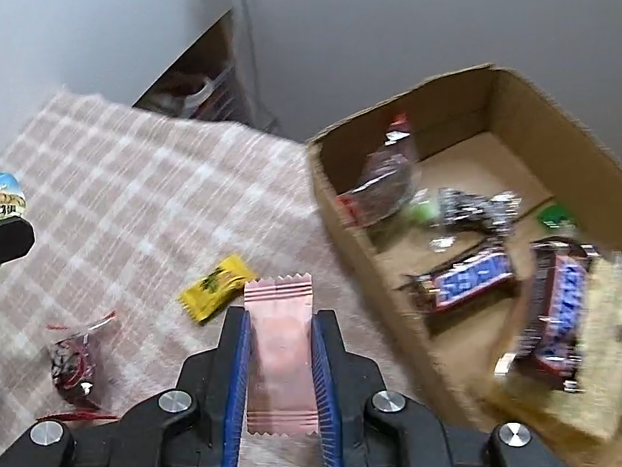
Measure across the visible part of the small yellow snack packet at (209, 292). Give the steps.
True span: about 4.8 cm
Opposite edges: (187, 311), (244, 264)
Span in pixels = sqrt((244 - 187)^2 + (311 - 264)^2) = 74 px
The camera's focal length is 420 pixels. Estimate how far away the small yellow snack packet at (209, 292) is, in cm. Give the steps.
Depth = focal length * true span / span in pixels = 420 * 4.8 / 74 = 27.2 cm
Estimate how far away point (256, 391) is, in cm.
11.6
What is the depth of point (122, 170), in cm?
34.4
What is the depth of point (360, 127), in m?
0.249
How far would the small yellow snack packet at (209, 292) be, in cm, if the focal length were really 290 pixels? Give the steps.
Depth = focal length * true span / span in pixels = 290 * 4.8 / 74 = 18.8 cm
